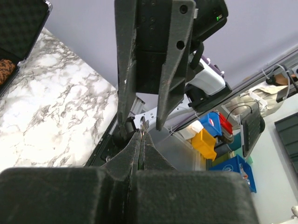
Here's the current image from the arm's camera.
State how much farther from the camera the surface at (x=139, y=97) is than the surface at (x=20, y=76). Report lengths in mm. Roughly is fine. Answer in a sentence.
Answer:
The surface at (x=139, y=97) is farther by 362mm.
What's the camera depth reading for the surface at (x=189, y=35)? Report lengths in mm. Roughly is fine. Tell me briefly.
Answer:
Maybe 174mm.
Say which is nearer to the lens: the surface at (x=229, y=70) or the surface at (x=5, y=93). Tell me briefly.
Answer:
The surface at (x=5, y=93), I think.
